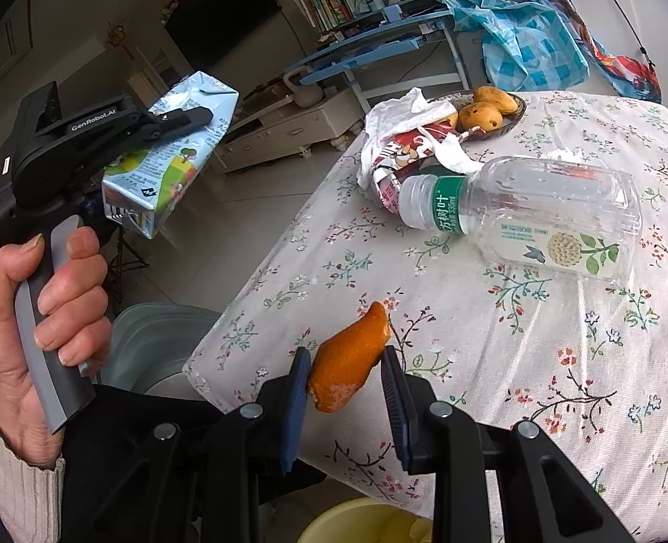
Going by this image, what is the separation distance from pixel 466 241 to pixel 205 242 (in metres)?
1.802

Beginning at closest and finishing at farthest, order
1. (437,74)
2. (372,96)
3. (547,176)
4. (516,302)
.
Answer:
(547,176) < (516,302) < (437,74) < (372,96)

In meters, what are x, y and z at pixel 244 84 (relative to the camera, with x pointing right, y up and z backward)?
(-0.725, 1.490, -1.884)

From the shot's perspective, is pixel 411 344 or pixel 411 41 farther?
pixel 411 41

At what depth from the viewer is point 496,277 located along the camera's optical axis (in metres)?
0.161

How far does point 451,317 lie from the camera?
159mm

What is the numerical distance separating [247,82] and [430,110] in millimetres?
2207

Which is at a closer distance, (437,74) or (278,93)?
(437,74)

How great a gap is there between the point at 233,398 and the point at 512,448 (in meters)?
0.197

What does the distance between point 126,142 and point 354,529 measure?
48.5 centimetres

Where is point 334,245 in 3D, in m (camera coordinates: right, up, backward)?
(0.001, 0.022, -0.255)

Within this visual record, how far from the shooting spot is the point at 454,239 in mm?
198

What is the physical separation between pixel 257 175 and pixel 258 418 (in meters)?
2.203

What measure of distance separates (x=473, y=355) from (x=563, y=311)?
0.060 meters

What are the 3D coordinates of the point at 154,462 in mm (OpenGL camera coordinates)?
(-44, -45, -49)

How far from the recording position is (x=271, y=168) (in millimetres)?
1983

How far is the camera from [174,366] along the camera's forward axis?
1.195ft

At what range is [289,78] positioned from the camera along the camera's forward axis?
131.3 centimetres

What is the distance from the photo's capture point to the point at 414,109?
0.266m

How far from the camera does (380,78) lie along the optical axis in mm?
1323

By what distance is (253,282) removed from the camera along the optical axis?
0.923 ft

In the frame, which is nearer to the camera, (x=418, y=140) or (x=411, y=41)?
(x=418, y=140)

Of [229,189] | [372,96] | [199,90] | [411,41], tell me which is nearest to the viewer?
[199,90]
